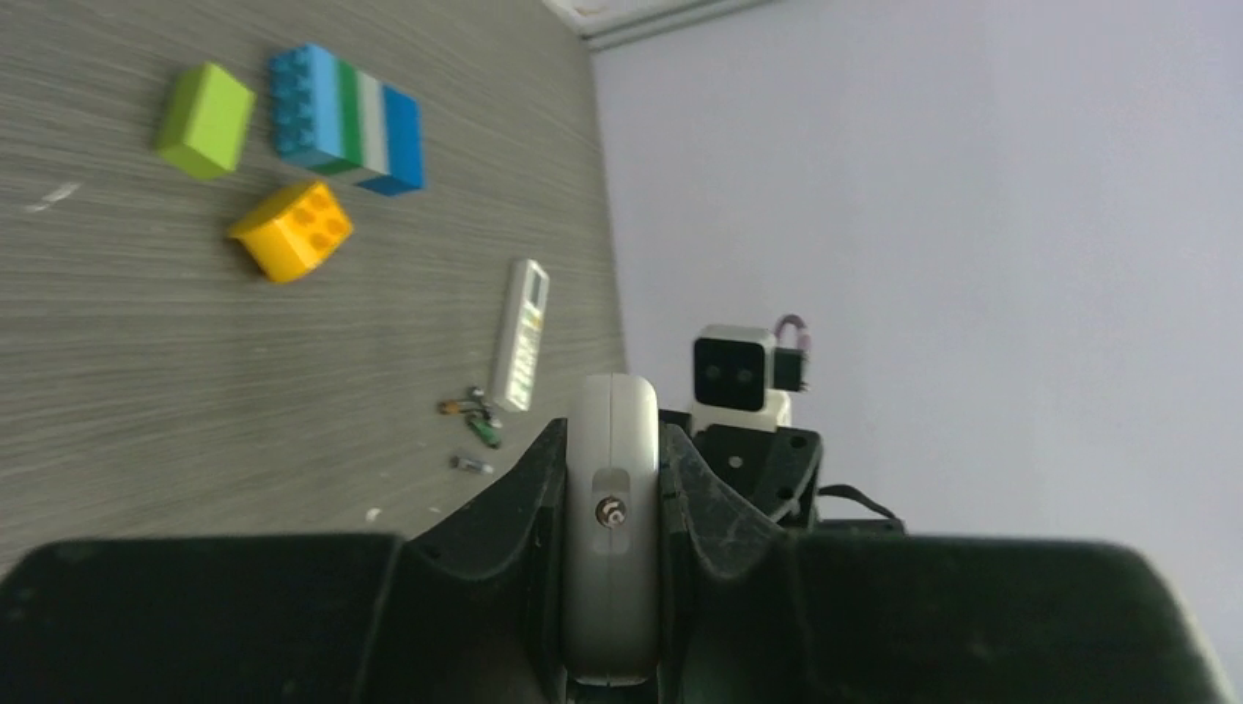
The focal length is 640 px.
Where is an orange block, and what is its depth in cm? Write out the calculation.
Position in the image: (295, 228)
Opposite edges: (256, 260), (335, 199)
Size in the image = √((335 − 256)² + (260 − 199)²) = 100 px
Real size ≈ 5.5 cm
Depth = focal length × real size / size in the image = 640 × 5.5 / 100 = 35.2 cm
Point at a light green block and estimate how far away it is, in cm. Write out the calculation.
Position in the image: (200, 140)
Opposite edges: (189, 174), (223, 71)
Size in the image = √((223 − 189)² + (174 − 71)²) = 108 px
Real size ≈ 5.5 cm
Depth = focal length × real size / size in the image = 640 × 5.5 / 108 = 32.6 cm
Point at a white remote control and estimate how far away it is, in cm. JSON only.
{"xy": [528, 279], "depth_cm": 61.7}
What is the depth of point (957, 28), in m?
0.767
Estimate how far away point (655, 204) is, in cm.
89.6
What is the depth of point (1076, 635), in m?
0.031
